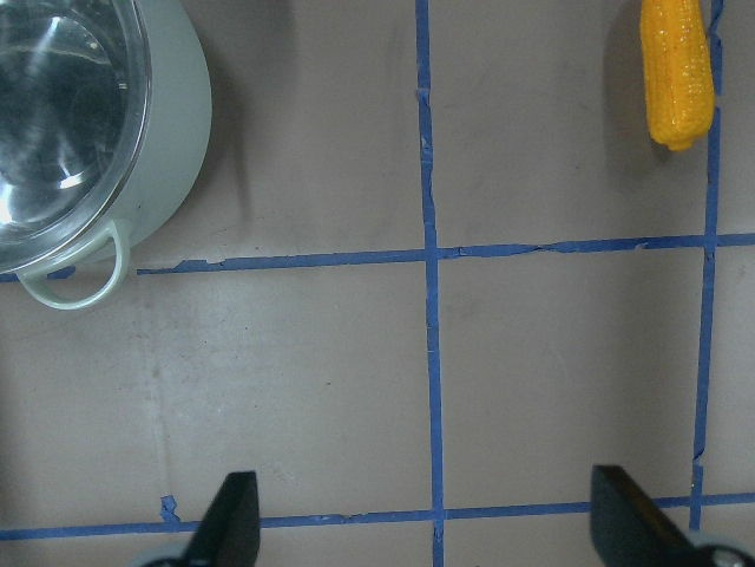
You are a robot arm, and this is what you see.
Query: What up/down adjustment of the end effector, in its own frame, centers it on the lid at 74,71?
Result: Up by 18.7 centimeters.
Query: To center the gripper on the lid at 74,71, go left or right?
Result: Left.
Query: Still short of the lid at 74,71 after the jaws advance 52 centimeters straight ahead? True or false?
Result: False.
